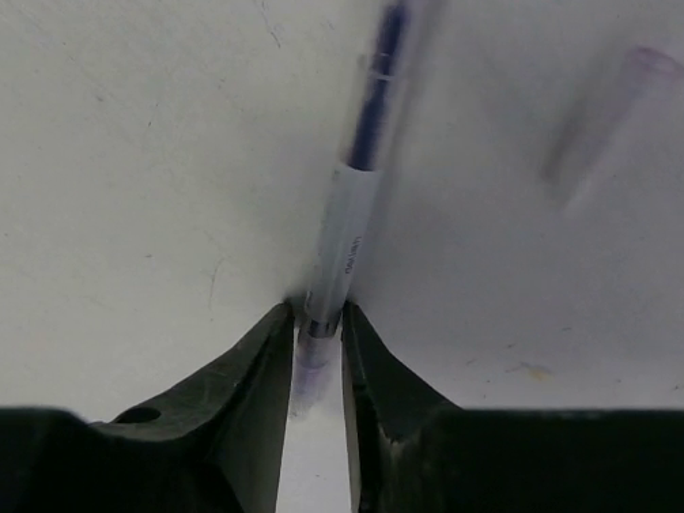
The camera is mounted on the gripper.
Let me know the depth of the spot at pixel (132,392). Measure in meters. 0.188
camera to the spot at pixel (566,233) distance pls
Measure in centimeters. 12.2
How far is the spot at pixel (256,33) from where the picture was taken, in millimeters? 96
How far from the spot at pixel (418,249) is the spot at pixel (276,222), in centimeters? 3.4
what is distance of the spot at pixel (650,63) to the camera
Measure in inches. 3.7
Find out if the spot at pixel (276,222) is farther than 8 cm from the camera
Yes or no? Yes
